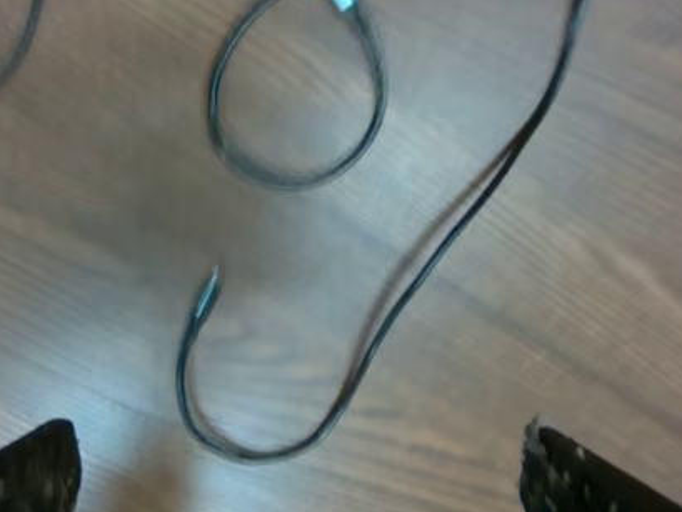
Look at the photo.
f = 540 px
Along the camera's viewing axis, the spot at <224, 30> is 0.29 m out.
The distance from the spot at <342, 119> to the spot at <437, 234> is 0.09 m.
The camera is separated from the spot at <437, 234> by 0.33 m.
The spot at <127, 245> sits 0.30 m from the camera.
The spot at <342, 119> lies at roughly 0.31 m from the camera.
